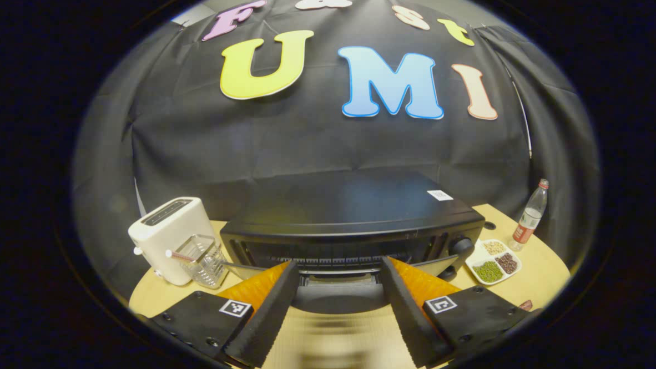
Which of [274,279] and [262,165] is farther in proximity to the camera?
[262,165]

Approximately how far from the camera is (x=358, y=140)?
49.3cm

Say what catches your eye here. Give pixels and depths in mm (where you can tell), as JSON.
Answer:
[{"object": "black electric oven", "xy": [345, 202], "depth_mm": 257}, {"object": "clear glass container", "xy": [201, 261]}, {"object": "door handle", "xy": [336, 298]}, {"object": "bottle", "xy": [528, 219]}, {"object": "white toaster", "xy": [170, 235]}, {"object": "wire rack", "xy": [334, 256]}]

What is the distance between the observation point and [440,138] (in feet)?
1.551

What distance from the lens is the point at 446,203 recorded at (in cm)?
21.6

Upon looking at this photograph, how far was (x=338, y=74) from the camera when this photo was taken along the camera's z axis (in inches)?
16.90

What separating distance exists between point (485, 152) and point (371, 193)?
0.594 meters

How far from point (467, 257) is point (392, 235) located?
147 millimetres

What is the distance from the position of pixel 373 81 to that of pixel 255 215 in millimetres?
504

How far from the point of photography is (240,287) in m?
0.088

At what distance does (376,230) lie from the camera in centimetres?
17.4

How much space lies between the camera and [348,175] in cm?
40.1

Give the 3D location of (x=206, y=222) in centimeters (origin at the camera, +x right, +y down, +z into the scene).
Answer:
(-32.9, 11.7, 38.9)

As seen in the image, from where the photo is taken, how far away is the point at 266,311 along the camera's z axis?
0.066 meters

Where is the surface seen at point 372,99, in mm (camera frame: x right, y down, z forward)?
(130, -285, 457)

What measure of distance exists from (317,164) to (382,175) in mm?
201

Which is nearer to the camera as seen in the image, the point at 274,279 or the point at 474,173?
the point at 274,279

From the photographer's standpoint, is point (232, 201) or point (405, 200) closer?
point (405, 200)
